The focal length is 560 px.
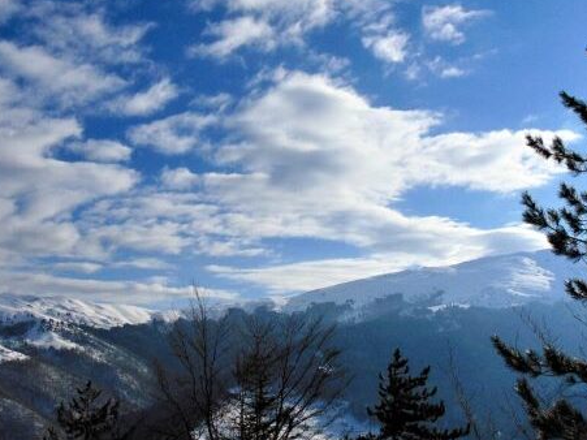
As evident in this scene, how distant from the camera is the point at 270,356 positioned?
8922mm

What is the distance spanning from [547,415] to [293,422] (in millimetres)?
4926

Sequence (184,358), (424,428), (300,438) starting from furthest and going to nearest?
(424,428)
(300,438)
(184,358)

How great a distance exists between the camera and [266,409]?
1006 cm

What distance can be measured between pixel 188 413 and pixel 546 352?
266 inches

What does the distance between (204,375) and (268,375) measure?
121 centimetres

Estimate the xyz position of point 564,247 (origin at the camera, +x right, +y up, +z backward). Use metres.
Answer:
(5.04, -0.52, -11.17)

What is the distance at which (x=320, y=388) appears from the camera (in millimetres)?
8430

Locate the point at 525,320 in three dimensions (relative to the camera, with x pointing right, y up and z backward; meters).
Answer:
(4.29, -1.88, -11.06)

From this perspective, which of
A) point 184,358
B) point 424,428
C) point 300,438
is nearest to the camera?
point 184,358

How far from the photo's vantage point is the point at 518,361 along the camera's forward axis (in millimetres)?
11189

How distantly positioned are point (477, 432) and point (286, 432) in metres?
2.93

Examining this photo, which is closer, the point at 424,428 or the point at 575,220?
the point at 575,220

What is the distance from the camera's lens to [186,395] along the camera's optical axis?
9.13m

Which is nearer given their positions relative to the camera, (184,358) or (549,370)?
(184,358)

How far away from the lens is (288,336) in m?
9.18

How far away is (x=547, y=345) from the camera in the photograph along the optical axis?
36.2 ft

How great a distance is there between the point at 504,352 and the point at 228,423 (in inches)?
216

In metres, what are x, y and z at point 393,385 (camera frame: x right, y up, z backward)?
(3.67, -6.20, -21.63)

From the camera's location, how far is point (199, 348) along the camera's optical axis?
28.4 ft

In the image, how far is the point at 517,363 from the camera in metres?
11.1

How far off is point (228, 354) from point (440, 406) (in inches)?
498

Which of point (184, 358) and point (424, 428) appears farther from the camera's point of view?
point (424, 428)
